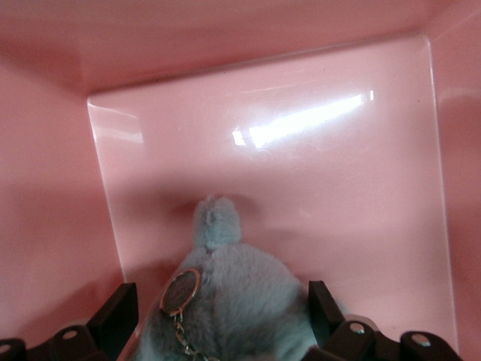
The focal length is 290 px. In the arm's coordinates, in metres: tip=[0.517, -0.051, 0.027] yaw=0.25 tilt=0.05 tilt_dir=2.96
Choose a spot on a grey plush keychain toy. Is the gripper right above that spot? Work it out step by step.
Grey plush keychain toy: at (225, 301)
Spot straight below the gripper: (223, 287)
Offset right in the image ≈ 0.004 m
Offset up in the image ≈ 0.005 m (measured parallel to the ground, though from here the point appears below the landing spot)
Image right, in the arm's axes = (cos(yaw), sin(yaw)) = (cos(0.25), sin(0.25)) = (0.969, 0.247)
Image up, in the arm's axes = (-sin(yaw), cos(yaw)) = (-0.247, 0.969)
Move = offset right × image right + offset up × image up = 0.004 × (0.969, 0.247) + 0.005 × (-0.247, 0.969) = (0.003, 0.006) m
Goal = tip + move = (0.517, -0.051) + (0.003, 0.006) = (0.520, -0.045) m
Distance to move = √(0.003² + 0.006²) = 0.007 m
Lined up (within 0.02 m)? 0.007 < 0.02, so yes
